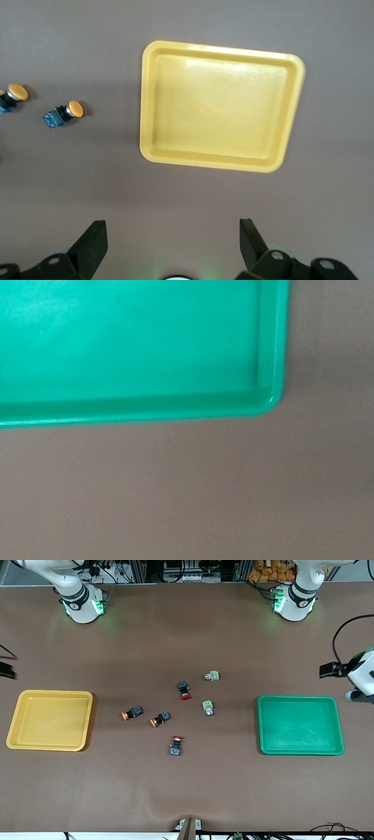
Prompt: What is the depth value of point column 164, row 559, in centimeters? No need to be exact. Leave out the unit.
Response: 58

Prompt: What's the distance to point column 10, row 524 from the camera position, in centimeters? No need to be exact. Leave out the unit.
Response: 54

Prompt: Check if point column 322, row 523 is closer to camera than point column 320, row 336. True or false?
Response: False.

